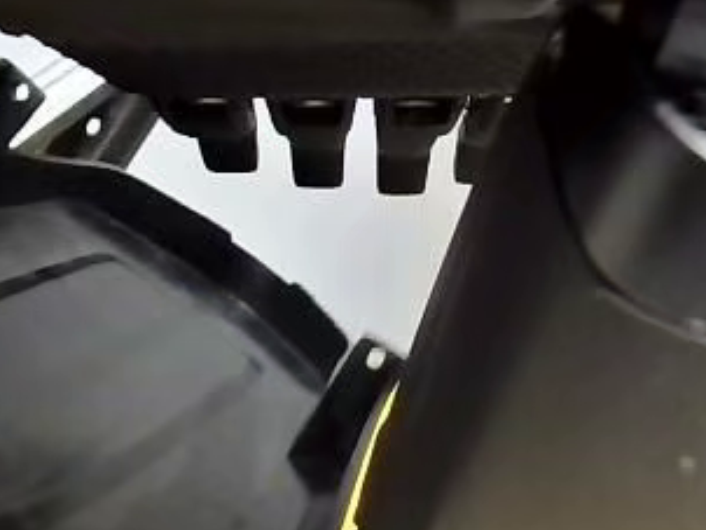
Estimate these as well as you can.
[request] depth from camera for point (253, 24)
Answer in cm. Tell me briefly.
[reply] About 6.7 centimeters.
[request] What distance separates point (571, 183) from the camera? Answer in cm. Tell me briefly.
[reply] Maybe 6.4 centimeters.
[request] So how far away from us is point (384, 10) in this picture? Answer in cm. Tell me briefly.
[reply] Roughly 6.2 centimeters from the viewpoint.
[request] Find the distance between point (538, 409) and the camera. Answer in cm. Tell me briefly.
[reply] Maybe 7.1 centimeters.
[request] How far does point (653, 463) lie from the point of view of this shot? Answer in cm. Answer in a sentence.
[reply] The camera is 7.1 centimeters from point (653, 463).
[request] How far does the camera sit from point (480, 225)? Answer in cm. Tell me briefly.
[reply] Close to 7.5 centimeters.
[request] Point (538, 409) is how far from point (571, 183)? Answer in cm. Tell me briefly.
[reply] Just about 2.3 centimeters.
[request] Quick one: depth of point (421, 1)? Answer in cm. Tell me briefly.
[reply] 6.0 centimeters, roughly.
